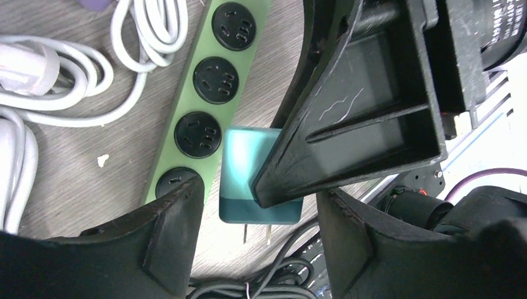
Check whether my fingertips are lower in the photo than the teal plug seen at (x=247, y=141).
yes

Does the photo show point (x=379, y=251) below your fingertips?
yes

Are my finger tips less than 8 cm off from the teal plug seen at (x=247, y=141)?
yes

